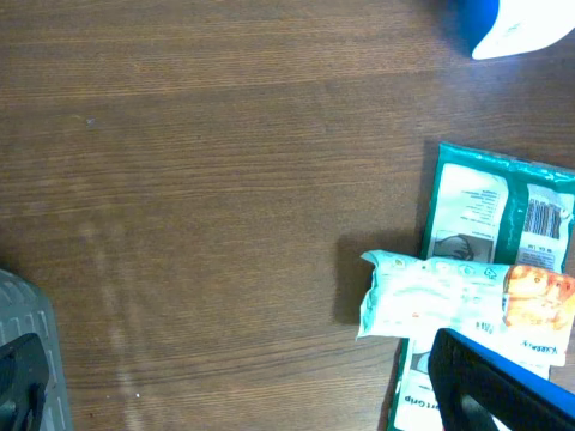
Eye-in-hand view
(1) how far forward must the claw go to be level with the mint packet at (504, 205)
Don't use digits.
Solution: Twenty-five centimetres
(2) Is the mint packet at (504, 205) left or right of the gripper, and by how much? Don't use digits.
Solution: Right twenty-four centimetres
